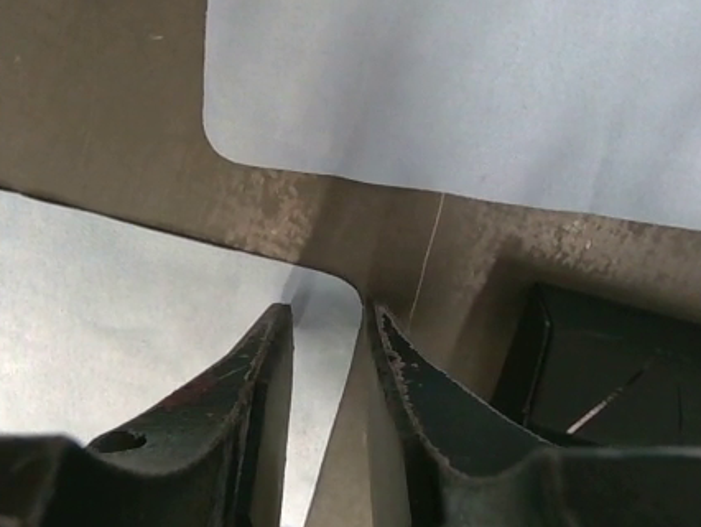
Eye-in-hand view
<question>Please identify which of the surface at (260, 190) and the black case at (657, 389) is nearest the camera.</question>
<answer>The black case at (657, 389).</answer>
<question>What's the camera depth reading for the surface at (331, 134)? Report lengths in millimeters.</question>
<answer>The depth is 140 mm.</answer>
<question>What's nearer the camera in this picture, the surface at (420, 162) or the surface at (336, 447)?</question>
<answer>The surface at (420, 162) is closer to the camera.</answer>
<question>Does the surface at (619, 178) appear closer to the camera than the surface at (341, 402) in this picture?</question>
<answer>yes</answer>
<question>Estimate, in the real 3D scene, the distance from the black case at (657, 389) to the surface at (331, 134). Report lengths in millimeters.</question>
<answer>Roughly 83 mm.</answer>
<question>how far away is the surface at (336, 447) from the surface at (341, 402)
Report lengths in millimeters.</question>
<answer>About 13 mm apart.</answer>
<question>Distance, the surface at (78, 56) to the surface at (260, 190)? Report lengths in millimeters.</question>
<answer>Best guess: 50 mm.</answer>
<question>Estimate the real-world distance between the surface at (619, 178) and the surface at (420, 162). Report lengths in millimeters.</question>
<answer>I get 43 mm.</answer>
